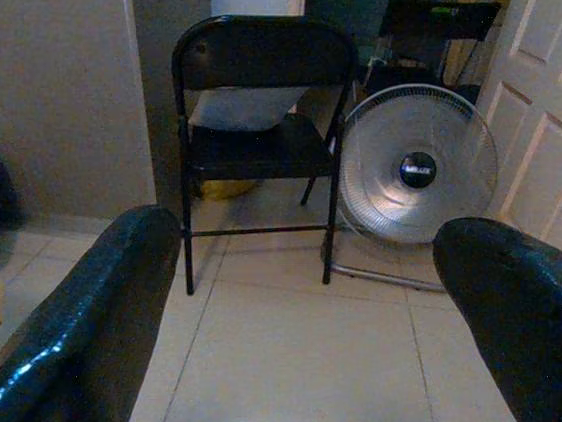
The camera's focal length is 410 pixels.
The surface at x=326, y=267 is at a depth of 1102mm.
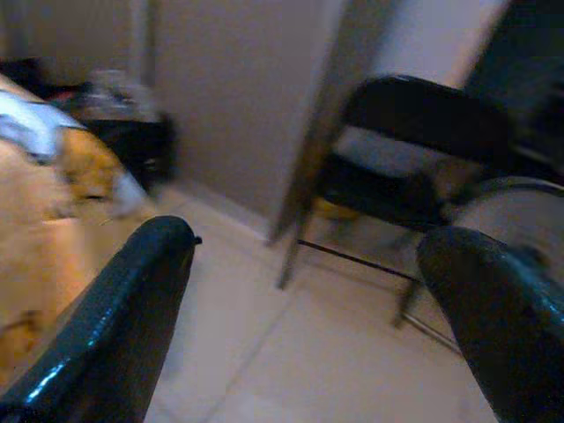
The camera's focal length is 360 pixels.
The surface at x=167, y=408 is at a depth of 790mm.
